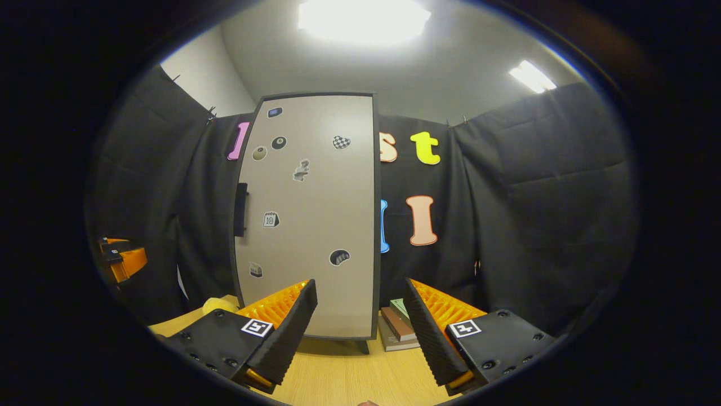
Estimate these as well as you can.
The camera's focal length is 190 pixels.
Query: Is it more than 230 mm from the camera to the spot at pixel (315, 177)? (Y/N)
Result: Y.
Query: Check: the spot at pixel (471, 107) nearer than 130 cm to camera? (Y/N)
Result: N.
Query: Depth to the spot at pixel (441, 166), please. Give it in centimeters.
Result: Estimated at 101.2 cm.
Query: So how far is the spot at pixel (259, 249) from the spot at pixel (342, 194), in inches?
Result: Straight line: 10.2 in.
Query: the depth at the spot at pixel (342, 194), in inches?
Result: It's 16.2 in away.
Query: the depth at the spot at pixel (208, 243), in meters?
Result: It's 0.777 m away.
